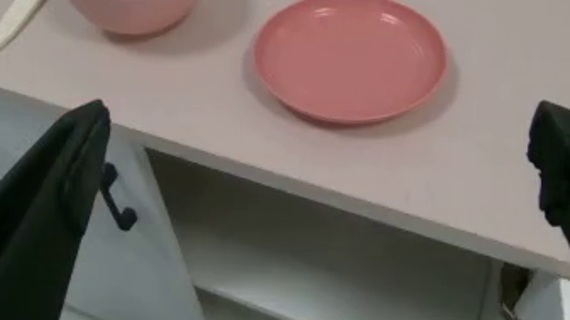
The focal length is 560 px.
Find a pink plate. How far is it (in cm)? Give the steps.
Position in the image: (349, 49)
Edges: (254, 59), (445, 59)
Size in the image = 445 - 254 = 191 px
Real size ~ 16.3 cm
Distance from the camera = focal length * real size / size in the image = 560 * 16.3 / 191 = 47.8 cm
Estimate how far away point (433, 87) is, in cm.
44.1
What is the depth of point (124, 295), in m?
0.893
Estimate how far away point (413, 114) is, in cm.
44.6
